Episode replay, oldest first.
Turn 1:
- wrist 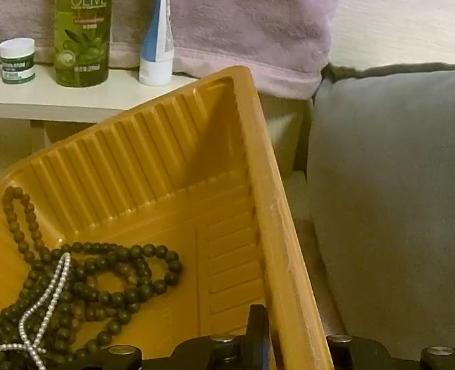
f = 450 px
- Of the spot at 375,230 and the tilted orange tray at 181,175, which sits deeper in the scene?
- the tilted orange tray at 181,175
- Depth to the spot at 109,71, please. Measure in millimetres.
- about 385 mm
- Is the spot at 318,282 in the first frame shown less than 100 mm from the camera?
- no
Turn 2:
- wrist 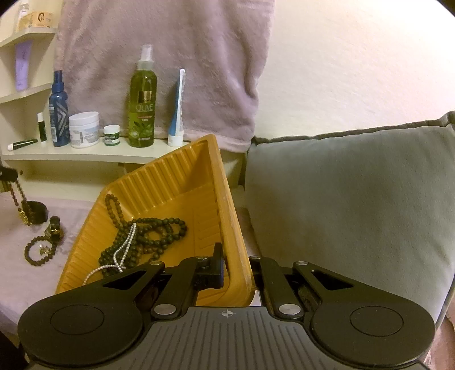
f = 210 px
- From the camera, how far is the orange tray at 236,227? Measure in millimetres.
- about 131 mm
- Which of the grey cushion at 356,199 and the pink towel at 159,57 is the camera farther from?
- the pink towel
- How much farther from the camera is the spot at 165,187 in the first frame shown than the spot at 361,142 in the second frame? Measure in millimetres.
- 128 mm
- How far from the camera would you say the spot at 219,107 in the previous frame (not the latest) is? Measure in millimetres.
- about 306 mm
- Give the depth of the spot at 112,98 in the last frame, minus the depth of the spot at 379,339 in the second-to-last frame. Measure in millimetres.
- 78 mm
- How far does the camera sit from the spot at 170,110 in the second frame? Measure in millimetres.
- about 353 mm
